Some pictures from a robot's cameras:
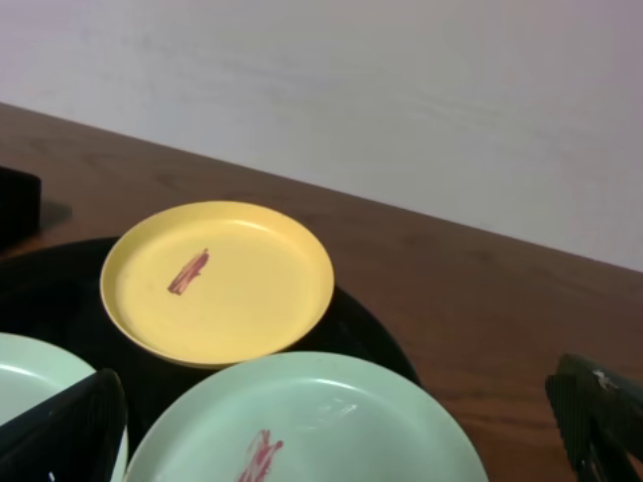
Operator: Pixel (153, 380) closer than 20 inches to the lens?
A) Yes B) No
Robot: A) Yes
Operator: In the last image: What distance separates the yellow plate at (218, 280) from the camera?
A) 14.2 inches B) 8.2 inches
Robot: A) 14.2 inches
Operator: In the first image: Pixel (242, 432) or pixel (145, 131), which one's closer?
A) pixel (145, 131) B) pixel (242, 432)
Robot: B) pixel (242, 432)
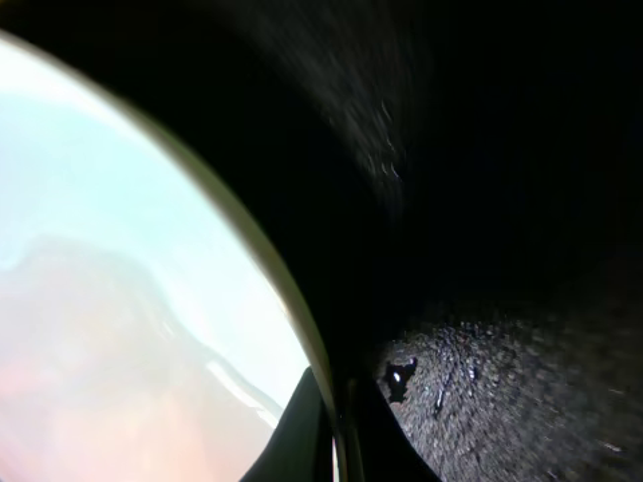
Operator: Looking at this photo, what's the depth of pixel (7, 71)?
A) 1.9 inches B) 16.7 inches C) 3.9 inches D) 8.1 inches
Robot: C) 3.9 inches
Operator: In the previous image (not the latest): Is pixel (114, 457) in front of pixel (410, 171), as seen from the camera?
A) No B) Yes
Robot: B) Yes
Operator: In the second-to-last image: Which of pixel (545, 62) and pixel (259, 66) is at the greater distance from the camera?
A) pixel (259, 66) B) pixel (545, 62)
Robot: A) pixel (259, 66)
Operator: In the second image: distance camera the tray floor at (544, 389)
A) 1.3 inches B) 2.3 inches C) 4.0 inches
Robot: C) 4.0 inches
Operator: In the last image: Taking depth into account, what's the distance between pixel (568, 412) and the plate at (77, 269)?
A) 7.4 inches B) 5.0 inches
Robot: B) 5.0 inches
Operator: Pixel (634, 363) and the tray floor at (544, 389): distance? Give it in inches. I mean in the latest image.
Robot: 0.8 inches
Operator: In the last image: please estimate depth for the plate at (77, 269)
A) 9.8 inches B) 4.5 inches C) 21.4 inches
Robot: B) 4.5 inches
